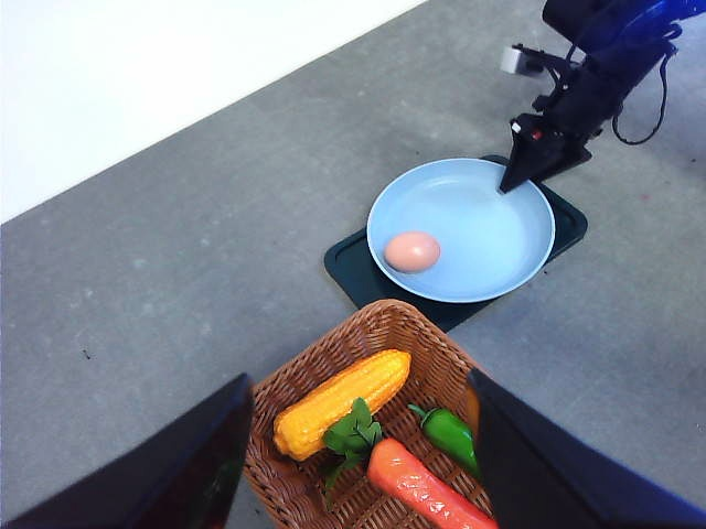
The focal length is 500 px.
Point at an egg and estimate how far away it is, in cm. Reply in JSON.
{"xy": [413, 252], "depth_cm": 54.2}
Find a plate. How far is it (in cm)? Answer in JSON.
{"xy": [493, 236], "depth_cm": 58.4}
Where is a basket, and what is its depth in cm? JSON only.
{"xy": [288, 485], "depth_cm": 40.1}
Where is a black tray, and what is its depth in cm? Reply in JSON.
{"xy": [349, 263], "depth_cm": 58.4}
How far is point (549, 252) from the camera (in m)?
0.54
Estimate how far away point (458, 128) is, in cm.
71.2
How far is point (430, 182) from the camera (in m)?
0.63
